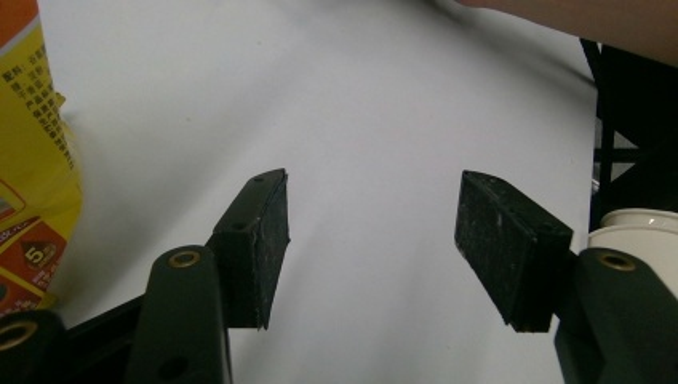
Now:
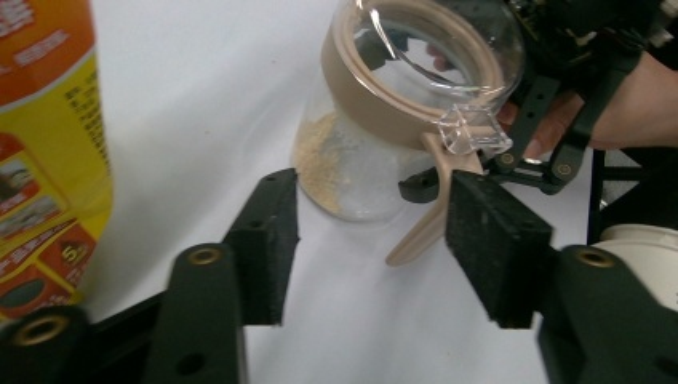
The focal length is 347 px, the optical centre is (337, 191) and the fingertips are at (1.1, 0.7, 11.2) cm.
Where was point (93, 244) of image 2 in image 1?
[63, 243]
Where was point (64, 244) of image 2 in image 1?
[27, 244]
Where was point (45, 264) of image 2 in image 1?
[5, 268]
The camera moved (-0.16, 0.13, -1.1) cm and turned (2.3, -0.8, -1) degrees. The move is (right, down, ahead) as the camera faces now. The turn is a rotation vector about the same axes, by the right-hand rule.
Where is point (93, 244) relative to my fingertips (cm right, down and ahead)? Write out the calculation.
Same point in image 1: (63, 243)
Lens distortion: small
Corrected for the turn = (63, 243) rotated by (-2.3, 0.8, 1) degrees = (68, 252)
Disparity in x = 68 - 93 = -25 px
Pixels from centre = 68 - 337 = -269 px
Depth = (focal length × move right - pixels from centre × move ahead) / disparity = (347 × (-0.16) - (-269) × (-1.1)) / (-25) = (-55.52 - 295.9) / (-25) = -351.42 / (-25) = 14.1 cm
Right of the camera = (x - centre x) × depth / focal length = (93 - 337) × 14.1 / 347 = -9.9 cm
Down from the camera = (y - centre y) × depth / focal length = (244 - 191) × 14.1 / 347 = 2.2 cm
From the fingertips = (right, down, depth) - fingertips = (-9.9, 2.2, 14.1) - (1.1, 0.7, 11.2) = (-11.0, 1.5, 2.9) cm
Would the fingertips close on that exact spot? no
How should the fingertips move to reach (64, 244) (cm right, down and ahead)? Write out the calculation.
Same point in image 1: (27, 244)
Lens distortion: small
Corrected for the turn = (27, 244) rotated by (-2.3, 0.8, 1) degrees = (33, 252)
Disparity in x = 33 - 64 = -31 px
Pixels from centre = 33 - 337 = -304 px
Depth = (focal length × move right - pixels from centre × move ahead) / disparity = (347 × (-0.16) - (-304) × (-1.1)) / (-31) = (-55.52 - 334.4) / (-31) = -389.92 / (-31) = 12.6 cm
Right of the camera = (x - centre x) × depth / focal length = (64 - 337) × 12.6 / 347 = -9.9 cm
Down from the camera = (y - centre y) × depth / focal length = (244 - 191) × 12.6 / 347 = 1.9 cm
From the fingertips = (right, down, depth) - fingertips = (-9.9, 1.9, 12.6) - (1.1, 0.7, 11.2) = (-11.0, 1.2, 1.4) cm
Would the fingertips close on that exact spot? no
